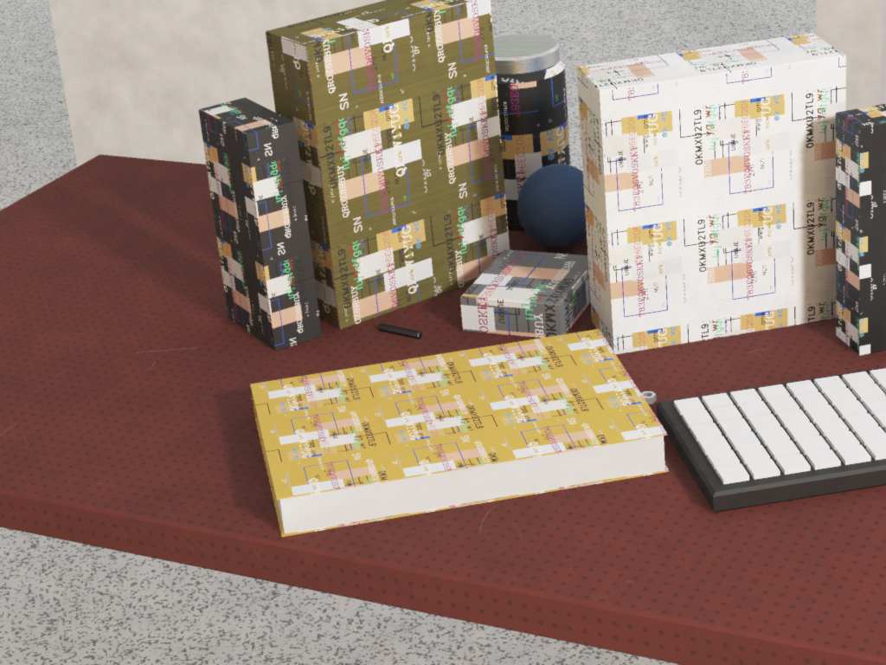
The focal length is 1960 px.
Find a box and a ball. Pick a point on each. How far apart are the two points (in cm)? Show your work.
Box: at (528, 294), depth ≈ 142.6 cm
Ball: at (554, 205), depth ≈ 153.6 cm
Offset across the image ≈ 7.6 cm
Depth offset = 153.6 - 142.6 = 11.0 cm
Straight-line distance = sqrt(offset across the image^2 + depth offset^2) = sqrt(7.6^2 + 11.0^2) = 13.4 cm
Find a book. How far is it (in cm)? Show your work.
Location: (452, 431)
Edge pixels: (265, 460), (643, 397)
Size in the image = sqrt((643 - 265)^2 + (460 - 397)^2) = 383 px
Actual size ≈ 24.5 cm
Depth = focal length * actual size / size in the image = 1960 * 24.5 / 383 = 125.4 cm
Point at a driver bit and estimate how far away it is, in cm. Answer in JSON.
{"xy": [400, 331], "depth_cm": 144.6}
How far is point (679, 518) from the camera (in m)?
1.173
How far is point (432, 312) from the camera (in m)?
1.483
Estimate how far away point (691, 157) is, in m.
1.337
